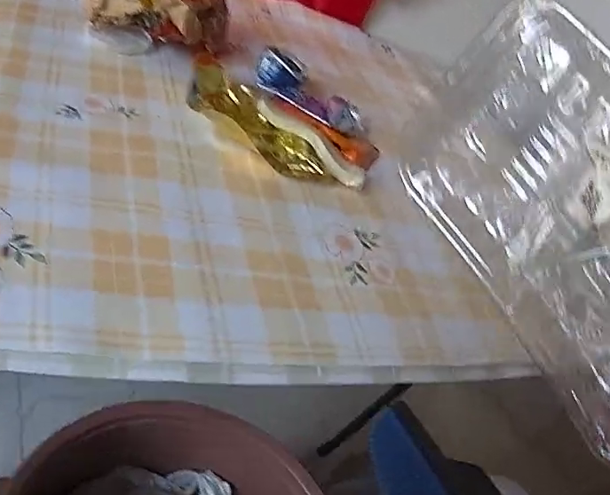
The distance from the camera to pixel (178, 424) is 39.7 centimeters.
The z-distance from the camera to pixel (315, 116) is 50.4 centimeters.
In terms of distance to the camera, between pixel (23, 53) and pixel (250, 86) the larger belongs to pixel (250, 86).
